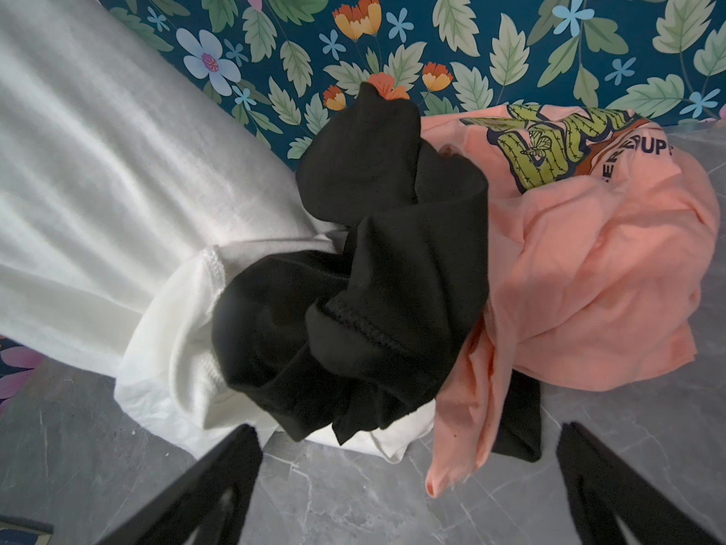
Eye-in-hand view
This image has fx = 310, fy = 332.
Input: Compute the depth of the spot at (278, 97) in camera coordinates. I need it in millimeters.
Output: 488mm
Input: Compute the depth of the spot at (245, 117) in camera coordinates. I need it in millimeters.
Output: 541mm
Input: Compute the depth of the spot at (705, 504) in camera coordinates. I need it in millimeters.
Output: 169mm
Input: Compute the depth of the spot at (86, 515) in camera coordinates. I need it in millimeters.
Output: 379mm
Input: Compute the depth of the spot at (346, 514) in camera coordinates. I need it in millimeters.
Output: 263mm
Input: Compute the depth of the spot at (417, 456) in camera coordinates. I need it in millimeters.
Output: 259mm
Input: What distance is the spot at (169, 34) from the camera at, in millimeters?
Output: 464mm
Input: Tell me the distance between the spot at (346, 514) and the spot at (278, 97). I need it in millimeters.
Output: 509mm
